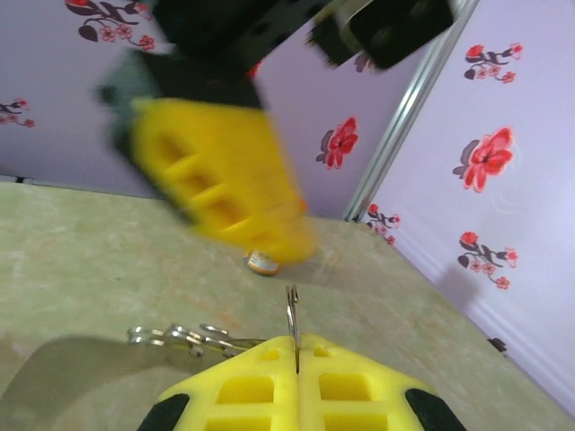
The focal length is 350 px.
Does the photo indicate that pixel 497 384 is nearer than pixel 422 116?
Yes

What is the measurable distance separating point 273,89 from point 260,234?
57.1 centimetres

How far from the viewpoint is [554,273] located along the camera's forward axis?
0.51m

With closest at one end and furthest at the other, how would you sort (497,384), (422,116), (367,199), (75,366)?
1. (75,366)
2. (497,384)
3. (422,116)
4. (367,199)

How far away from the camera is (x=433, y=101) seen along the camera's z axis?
724mm

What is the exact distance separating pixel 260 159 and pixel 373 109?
0.68 m

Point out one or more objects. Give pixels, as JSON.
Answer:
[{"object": "small cylinder", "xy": [262, 262]}]

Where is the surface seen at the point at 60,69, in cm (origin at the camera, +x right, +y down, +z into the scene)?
(-31.8, -20.3, 48.0)

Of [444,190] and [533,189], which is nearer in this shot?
[533,189]

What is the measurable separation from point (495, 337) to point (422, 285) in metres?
0.14

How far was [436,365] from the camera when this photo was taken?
0.45 metres

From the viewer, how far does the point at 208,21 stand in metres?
0.10

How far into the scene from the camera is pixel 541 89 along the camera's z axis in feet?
1.82

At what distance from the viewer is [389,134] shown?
0.78m

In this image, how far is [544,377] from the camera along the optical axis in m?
0.51

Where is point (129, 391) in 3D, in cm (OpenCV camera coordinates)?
(-12.7, 13.9, 27.5)

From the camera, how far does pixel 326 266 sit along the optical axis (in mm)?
563

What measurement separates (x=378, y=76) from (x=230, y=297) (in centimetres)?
53.4
